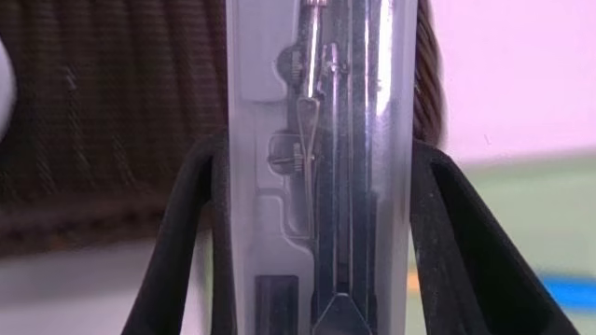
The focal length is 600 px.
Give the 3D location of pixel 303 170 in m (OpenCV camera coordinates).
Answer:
(0.001, 0.001, 0.143)

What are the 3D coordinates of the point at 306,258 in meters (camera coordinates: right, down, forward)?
(0.002, 0.022, 0.145)

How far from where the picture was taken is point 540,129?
1.080 feet

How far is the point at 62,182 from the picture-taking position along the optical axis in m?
0.31

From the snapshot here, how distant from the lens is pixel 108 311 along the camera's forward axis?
30.8 centimetres

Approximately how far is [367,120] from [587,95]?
0.792ft

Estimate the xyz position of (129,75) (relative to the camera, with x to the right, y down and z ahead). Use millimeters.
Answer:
(-94, -51, 330)

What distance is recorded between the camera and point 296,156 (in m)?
0.14

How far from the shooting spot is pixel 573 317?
0.985ft

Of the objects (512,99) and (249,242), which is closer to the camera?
(249,242)

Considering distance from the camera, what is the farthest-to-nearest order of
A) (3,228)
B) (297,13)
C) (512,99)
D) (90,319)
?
1. (512,99)
2. (90,319)
3. (3,228)
4. (297,13)

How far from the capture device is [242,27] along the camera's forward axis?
5.53 inches

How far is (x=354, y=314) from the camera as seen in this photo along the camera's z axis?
0.481 ft

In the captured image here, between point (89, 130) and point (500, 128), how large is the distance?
22.3cm

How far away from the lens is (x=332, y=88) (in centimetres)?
14.0

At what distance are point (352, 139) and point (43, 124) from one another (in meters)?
0.24

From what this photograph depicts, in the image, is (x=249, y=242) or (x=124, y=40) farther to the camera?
(x=124, y=40)

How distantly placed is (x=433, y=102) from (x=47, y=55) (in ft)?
0.73

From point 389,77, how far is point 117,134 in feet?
0.70

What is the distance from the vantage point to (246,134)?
143mm

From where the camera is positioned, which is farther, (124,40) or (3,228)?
(124,40)

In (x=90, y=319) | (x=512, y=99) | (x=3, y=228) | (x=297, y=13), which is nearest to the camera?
(x=297, y=13)

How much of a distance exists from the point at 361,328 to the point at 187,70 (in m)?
0.22
